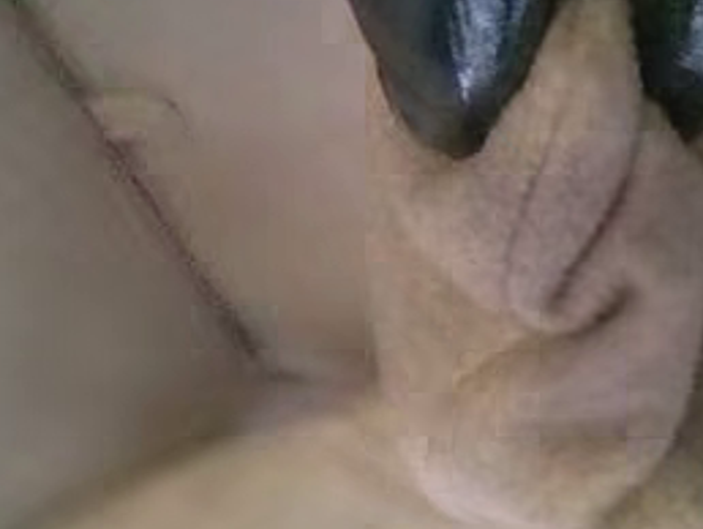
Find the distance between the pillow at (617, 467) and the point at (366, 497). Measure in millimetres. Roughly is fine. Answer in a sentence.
My estimate is 595 mm.

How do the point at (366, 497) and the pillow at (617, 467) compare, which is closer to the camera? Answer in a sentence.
The pillow at (617, 467) is closest.

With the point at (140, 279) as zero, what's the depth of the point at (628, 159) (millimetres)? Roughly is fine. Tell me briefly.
-806 mm.

